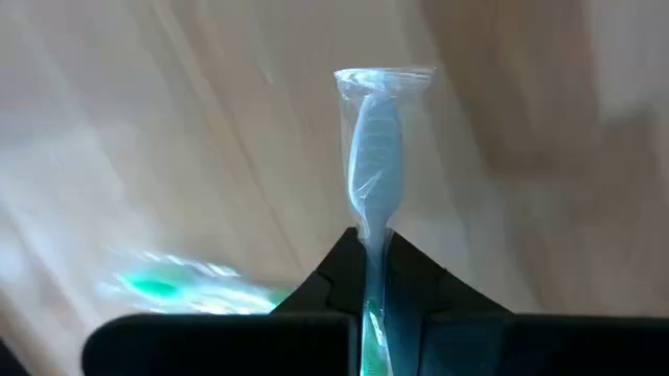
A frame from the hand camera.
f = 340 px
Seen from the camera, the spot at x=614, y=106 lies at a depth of 86 mm.
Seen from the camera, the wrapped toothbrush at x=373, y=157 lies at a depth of 93 mm.
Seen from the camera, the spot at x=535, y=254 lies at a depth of 106 mm.
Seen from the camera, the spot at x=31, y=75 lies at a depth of 139 mm.
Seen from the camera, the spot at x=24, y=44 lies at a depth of 134 mm.
